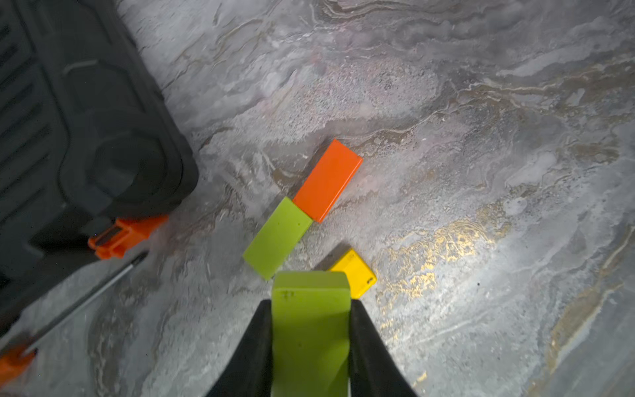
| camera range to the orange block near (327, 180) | 0.179m |
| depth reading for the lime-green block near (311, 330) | 0.080m |
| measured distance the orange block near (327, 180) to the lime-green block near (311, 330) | 0.113m |
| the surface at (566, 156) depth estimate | 0.168m |
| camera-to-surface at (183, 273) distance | 0.207m |
